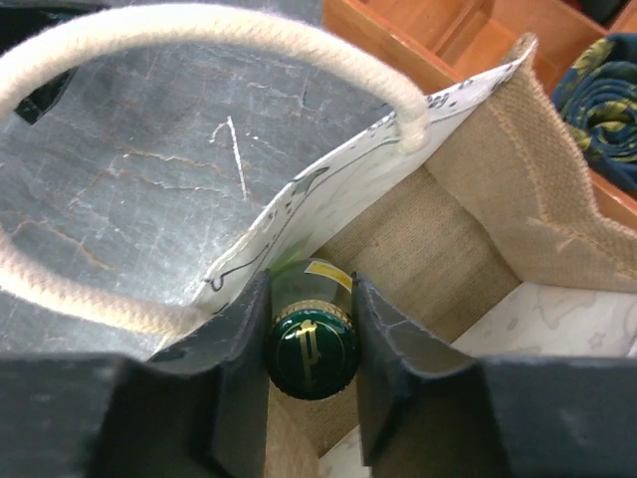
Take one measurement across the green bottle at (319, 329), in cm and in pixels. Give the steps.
Real size: about 1.9 cm
Opposite edges: (272, 329), (353, 329)
Apparent size = 353 - 272 = 81 px
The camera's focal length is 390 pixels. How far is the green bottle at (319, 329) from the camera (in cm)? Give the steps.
Depth = focal length * real size / apparent size = 390 * 1.9 / 81 = 9.1 cm
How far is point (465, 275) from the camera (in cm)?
28.7
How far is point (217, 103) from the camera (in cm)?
30.5
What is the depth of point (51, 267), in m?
0.296
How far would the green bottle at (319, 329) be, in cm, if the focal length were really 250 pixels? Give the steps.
Depth = focal length * real size / apparent size = 250 * 1.9 / 81 = 5.9 cm
